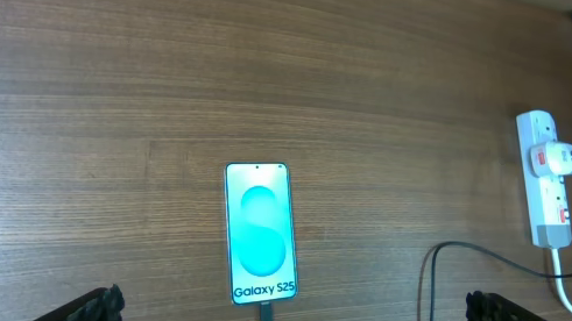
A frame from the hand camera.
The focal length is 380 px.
distance from camera to the spot at <188, 172>: 39.1 cm
depth order the spot at <408, 33> vs the spot at <239, 155> - farther: The spot at <408, 33>
the spot at <343, 283> depth (from camera): 41.9 cm
closer to camera (the spot at <270, 247> vs the spot at <452, 269>): The spot at <270, 247>
lens-to-spot at <361, 280> distance: 42.7 cm
